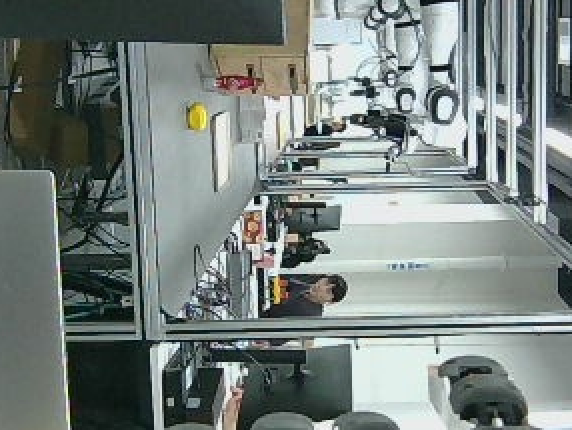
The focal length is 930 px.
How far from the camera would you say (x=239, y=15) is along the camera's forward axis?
2.503 feet

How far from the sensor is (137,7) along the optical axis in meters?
0.76

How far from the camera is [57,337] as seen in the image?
2.807 ft

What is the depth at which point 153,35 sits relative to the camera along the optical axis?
0.79 m
